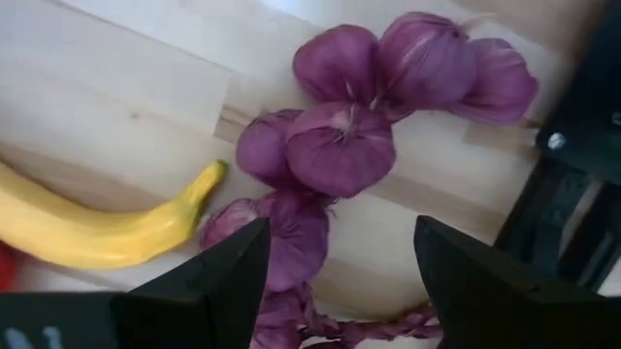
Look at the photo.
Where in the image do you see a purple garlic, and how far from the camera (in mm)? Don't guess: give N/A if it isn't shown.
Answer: (340, 145), 138 millimeters
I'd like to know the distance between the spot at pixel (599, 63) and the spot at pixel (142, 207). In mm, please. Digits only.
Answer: 301
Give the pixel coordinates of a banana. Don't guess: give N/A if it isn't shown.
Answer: (88, 228)
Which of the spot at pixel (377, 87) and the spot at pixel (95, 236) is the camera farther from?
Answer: spot at pixel (95, 236)
